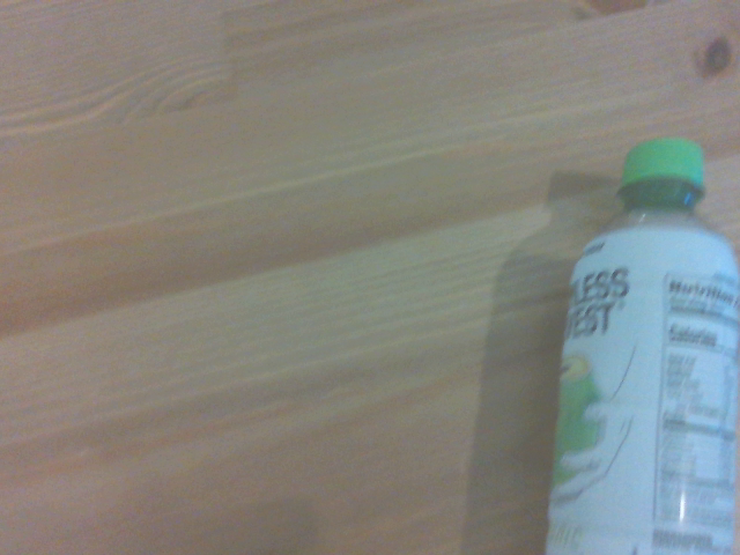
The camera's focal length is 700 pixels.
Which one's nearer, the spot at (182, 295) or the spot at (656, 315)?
spot at (656, 315)
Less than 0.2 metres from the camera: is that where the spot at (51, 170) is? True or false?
false
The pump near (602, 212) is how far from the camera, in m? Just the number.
not in view
